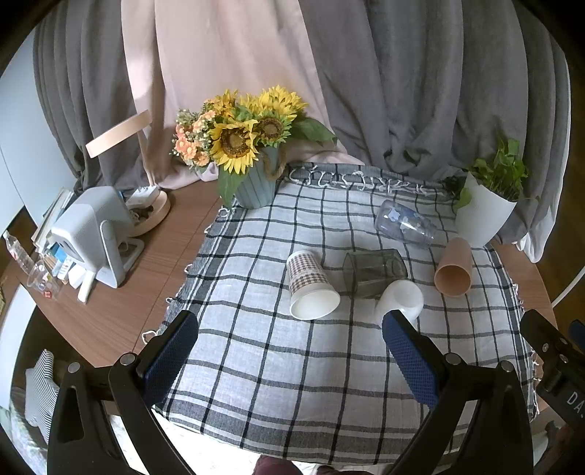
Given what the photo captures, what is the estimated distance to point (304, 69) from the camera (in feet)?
1.360

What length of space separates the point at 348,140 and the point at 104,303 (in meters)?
0.746

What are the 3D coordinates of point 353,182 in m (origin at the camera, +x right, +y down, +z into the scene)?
(0.174, -0.178, 0.575)

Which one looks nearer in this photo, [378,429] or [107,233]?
[378,429]

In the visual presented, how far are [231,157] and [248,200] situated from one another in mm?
157

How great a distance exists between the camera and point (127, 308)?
35.7 cm

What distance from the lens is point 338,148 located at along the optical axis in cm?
57.5

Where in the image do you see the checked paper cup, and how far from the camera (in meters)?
(311, 285), 0.300 meters

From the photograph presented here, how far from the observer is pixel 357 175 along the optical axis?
553mm

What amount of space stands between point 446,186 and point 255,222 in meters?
0.530

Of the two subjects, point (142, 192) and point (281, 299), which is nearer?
point (281, 299)

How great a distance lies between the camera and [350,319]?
12.99 inches

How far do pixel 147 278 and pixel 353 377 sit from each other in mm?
432

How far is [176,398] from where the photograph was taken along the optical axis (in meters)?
0.247

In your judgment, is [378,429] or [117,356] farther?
[117,356]

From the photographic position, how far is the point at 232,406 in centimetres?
24.5

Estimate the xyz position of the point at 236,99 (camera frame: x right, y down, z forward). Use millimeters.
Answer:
(-103, -289, 357)

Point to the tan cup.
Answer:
(453, 267)

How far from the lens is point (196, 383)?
0.266 meters
